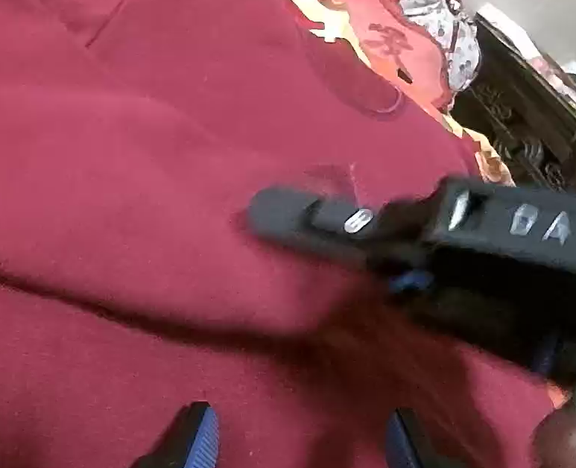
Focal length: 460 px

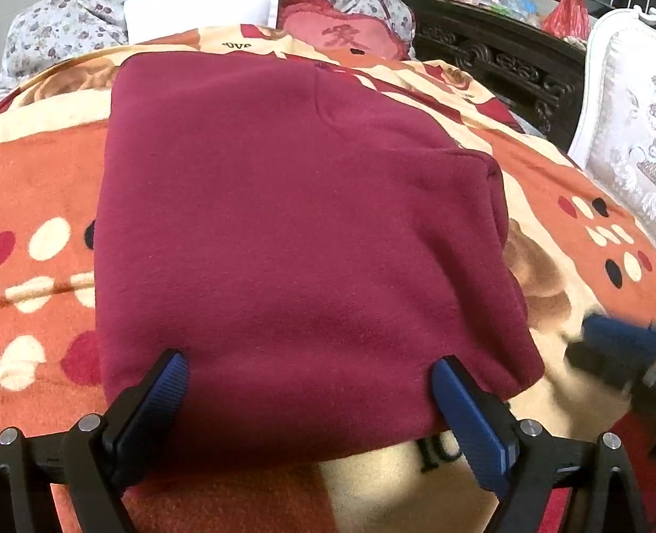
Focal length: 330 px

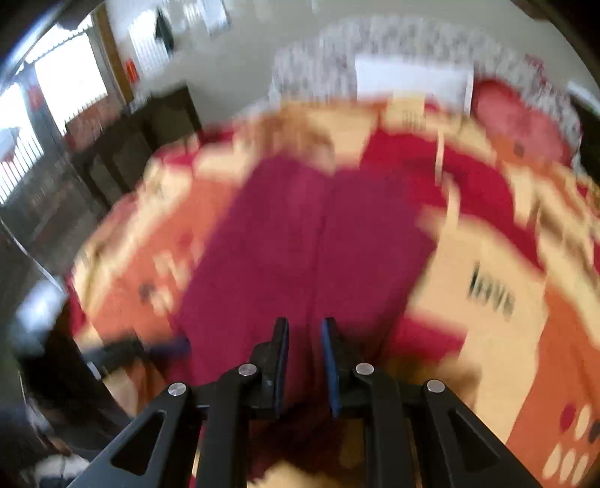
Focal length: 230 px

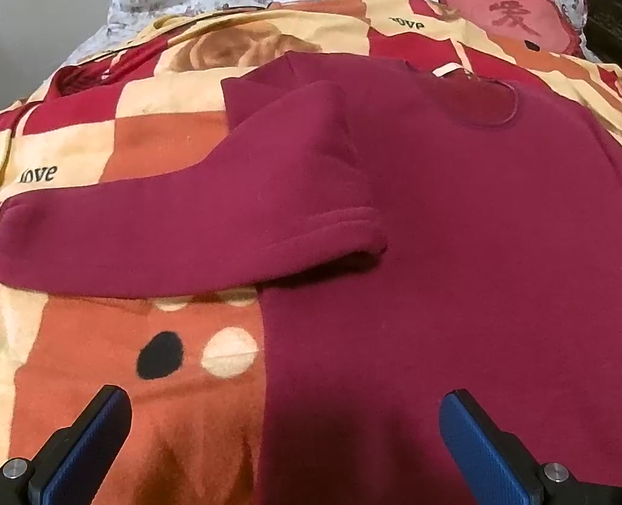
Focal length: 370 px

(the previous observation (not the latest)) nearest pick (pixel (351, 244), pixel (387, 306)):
pixel (387, 306)
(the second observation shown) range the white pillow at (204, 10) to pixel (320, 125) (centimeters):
77.7
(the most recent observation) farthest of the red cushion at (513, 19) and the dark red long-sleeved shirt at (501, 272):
red cushion
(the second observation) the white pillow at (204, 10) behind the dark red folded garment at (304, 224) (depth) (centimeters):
46.4
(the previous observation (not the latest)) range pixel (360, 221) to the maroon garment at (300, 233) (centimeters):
5.4
